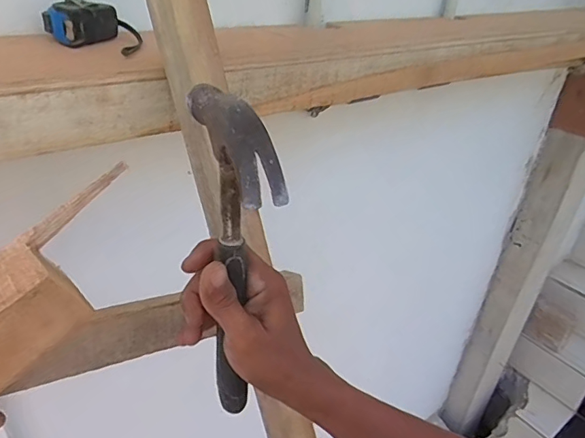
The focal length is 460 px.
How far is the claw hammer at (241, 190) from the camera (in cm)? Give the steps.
Edges: (204, 82), (239, 413)
Actual size across the view ≈ 23.7 cm
Size in the image = sqrt((239 - 204)^2 + (413 - 82)^2) = 333 px
Depth = focal length * actual size / size in the image = 460 * 23.7 / 333 = 32.7 cm
